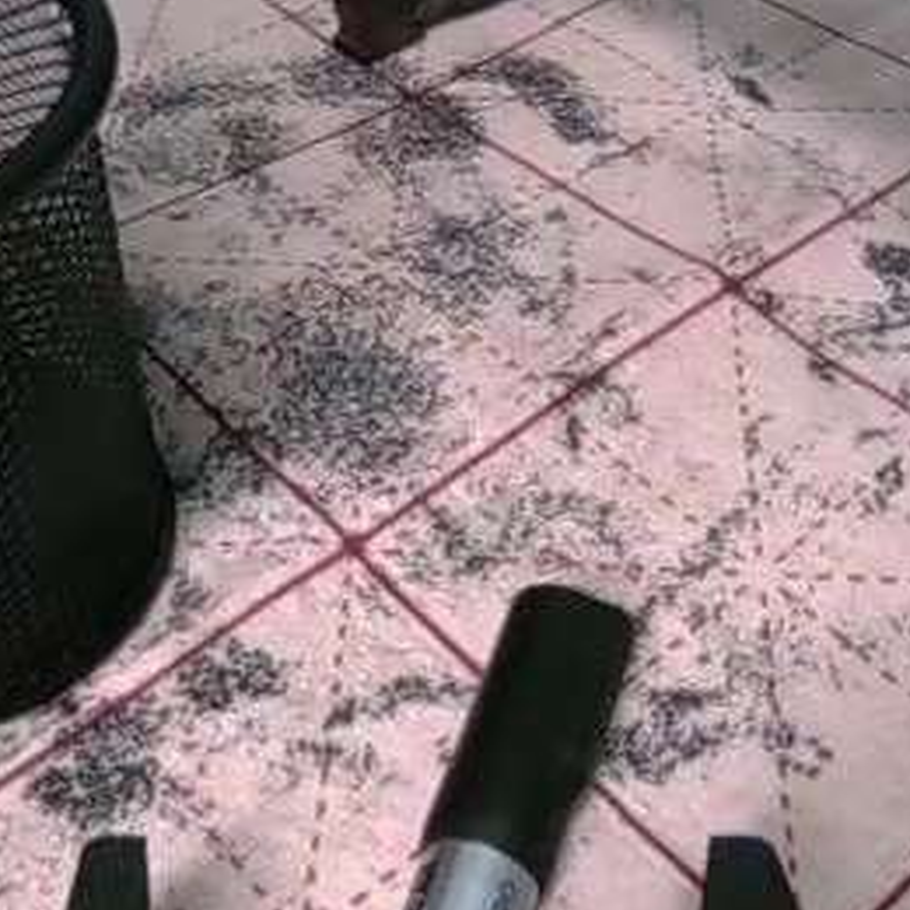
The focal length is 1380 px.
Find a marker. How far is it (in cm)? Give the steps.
Pixel: (530, 743)
Endpoints: (420, 868), (536, 908)
Size in pixels = √((536 - 420)² + (908 - 868)²) = 123 px
Real size ≈ 1.7 cm
Distance = focal length · real size / size in pixels = 1380 · 1.7 / 123 = 19.1 cm
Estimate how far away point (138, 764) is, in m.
0.216
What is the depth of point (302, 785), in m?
0.213
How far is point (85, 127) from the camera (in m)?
0.170
